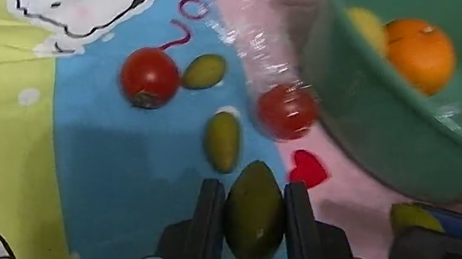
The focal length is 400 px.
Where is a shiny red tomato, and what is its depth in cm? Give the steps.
Pixel: (148, 71)
Opposite edges: (128, 57), (170, 99)
Apparent span = sqrt((170 - 128)**2 + (99 - 57)**2) = 59 px
Physical span ~ 3.1 cm
Depth = focal length * physical span / apparent span = 400 * 3.1 / 59 = 21.0 cm
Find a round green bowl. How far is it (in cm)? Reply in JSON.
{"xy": [452, 144], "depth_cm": 17.5}
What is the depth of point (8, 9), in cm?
20.5
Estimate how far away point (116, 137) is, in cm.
18.5
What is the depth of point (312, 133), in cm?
23.7
